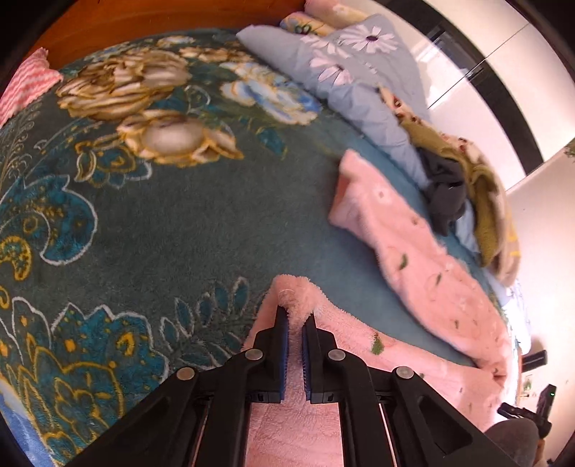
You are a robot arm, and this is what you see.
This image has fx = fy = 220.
### What's the depth to the dark grey garment? A rough figure will do. Say it as you would aloud.
thirty-two centimetres

### Locate a dark teal floral bedspread with one point.
(162, 216)

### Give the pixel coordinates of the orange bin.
not found

